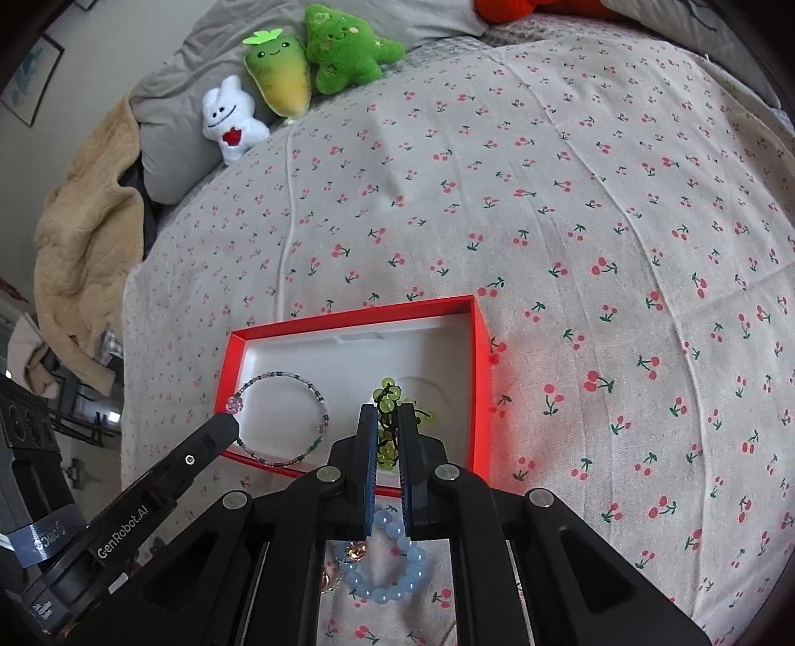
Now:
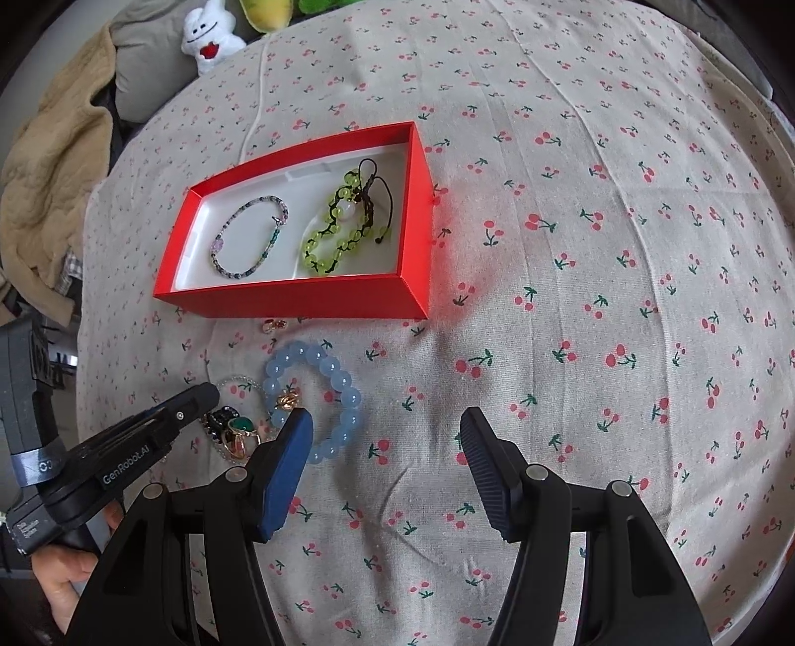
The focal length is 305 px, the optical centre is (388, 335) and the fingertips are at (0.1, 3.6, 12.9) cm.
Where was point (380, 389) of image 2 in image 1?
[444, 550]
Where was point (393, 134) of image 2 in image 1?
[452, 307]
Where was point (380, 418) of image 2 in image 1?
[443, 572]
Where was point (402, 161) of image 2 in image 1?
[465, 338]
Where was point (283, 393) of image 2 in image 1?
[351, 546]
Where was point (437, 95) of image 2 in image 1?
[484, 215]
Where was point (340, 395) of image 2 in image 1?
[406, 553]
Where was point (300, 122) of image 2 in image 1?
[339, 248]
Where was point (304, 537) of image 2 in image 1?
out of view
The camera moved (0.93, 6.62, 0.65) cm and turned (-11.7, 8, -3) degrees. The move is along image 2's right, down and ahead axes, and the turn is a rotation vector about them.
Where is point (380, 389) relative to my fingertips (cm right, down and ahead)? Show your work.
Match in image 1: (444, 550)
Lens distortion: too large to triangulate
Depth by eye ≈ 16.4 cm
Right of the camera = (x − centre x) × depth / focal length = (380 − 388) × 16.4 / 305 = -0.4 cm
Down from the camera = (y − centre y) × depth / focal length = (389 − 335) × 16.4 / 305 = 2.9 cm
From the fingertips = (right, down, depth) − fingertips = (-0.4, 2.9, 16.4) − (0.1, 3.6, 12.9) = (-0.5, -0.7, 3.5) cm
Between the fingers? no
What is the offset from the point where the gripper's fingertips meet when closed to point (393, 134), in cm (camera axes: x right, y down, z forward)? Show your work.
Match in image 1: (452, 307)
Lens distortion: too large to triangulate
Depth by eye ≈ 14.0 cm
Right of the camera ≈ 0.3 cm
Down from the camera ≈ -10.9 cm
From the fingertips = (right, down, depth) − fingertips = (0.3, -10.9, 14.0) − (0.1, 3.6, 12.9) = (0.2, -14.5, 1.1) cm
Between the fingers? no
